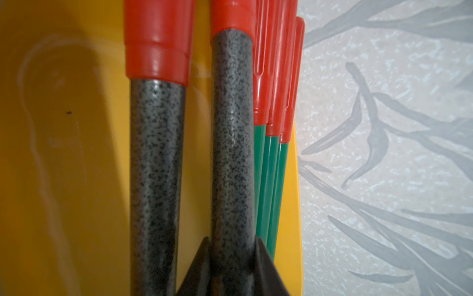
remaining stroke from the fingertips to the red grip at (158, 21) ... 0.7 cm
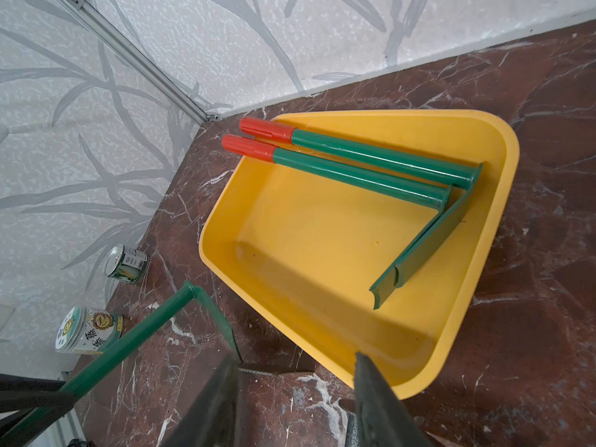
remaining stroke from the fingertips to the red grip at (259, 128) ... 35.8 cm
